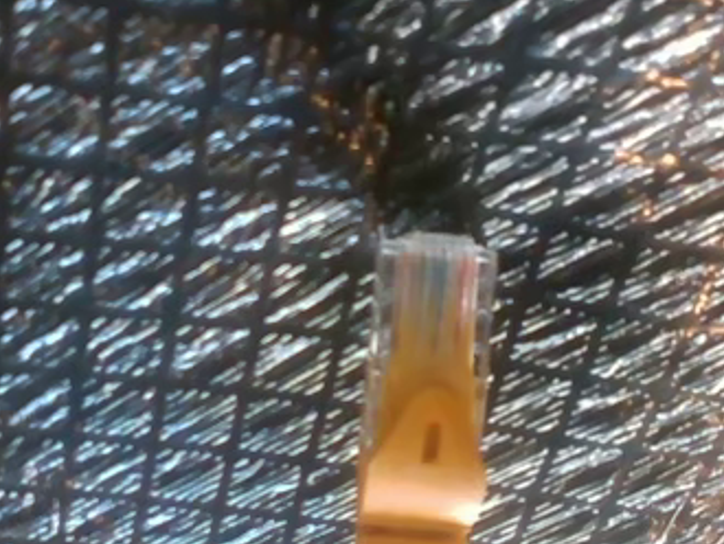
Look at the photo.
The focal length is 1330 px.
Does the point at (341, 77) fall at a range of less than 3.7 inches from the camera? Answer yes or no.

No

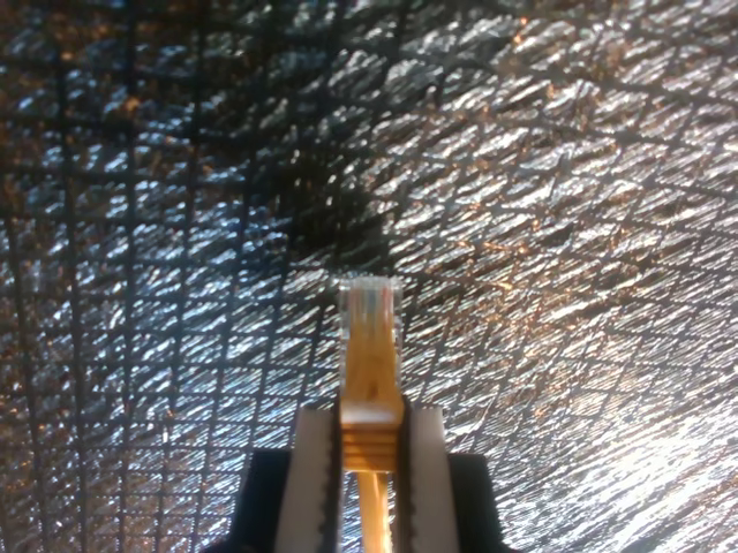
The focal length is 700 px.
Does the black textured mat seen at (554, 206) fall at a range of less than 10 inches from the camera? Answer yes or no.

Yes

